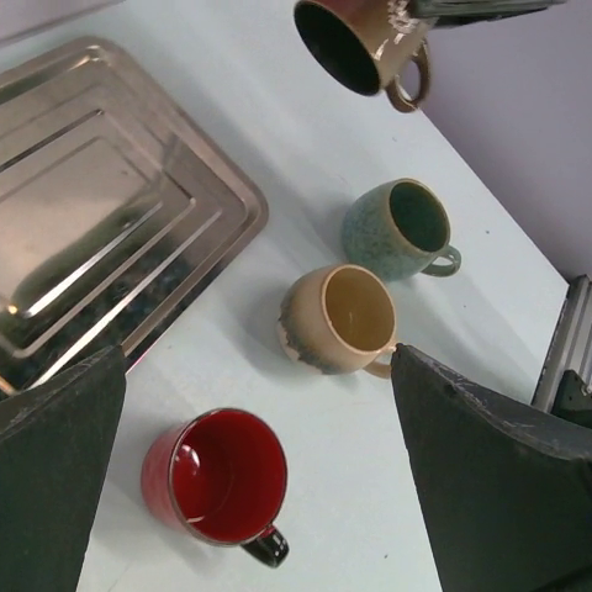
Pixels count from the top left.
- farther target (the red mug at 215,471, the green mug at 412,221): the green mug
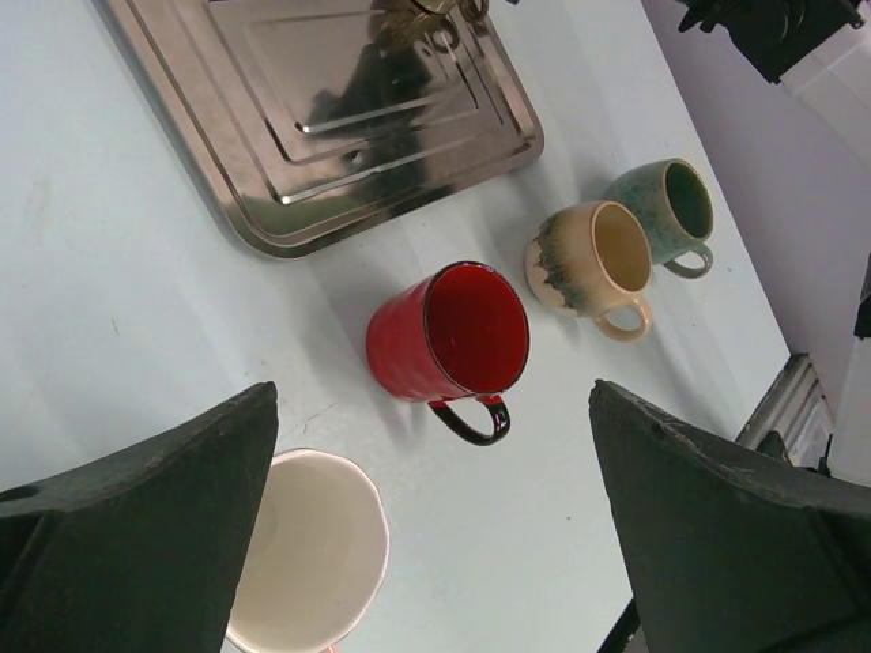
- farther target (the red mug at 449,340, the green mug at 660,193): the green mug
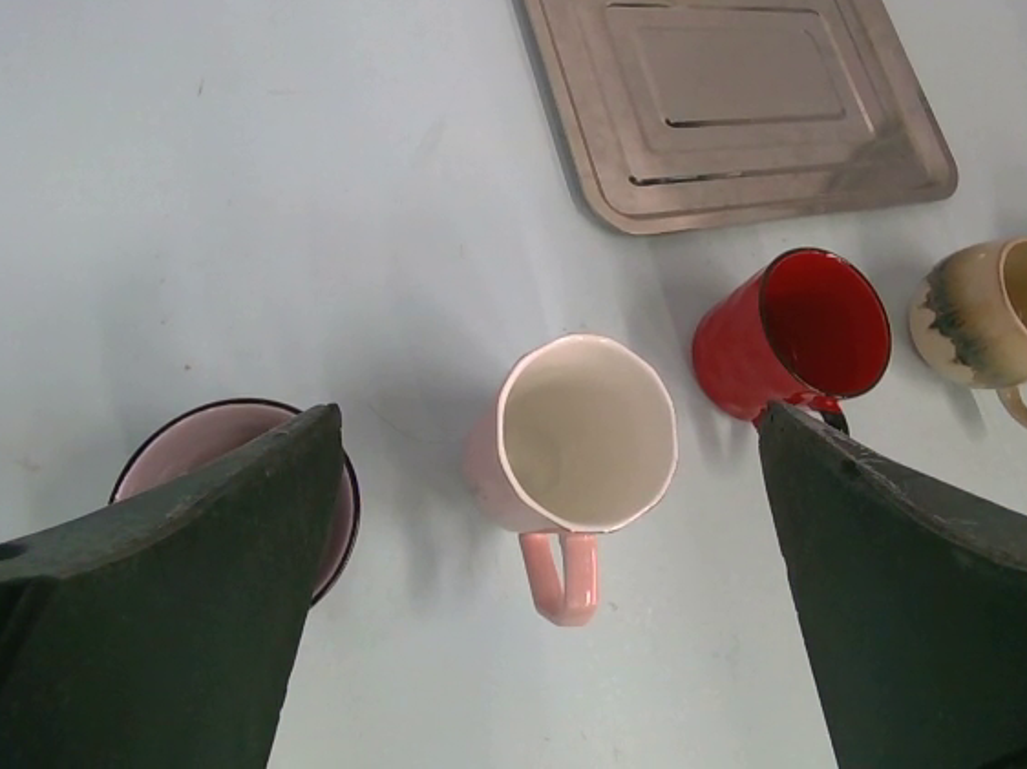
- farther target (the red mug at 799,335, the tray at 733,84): the tray
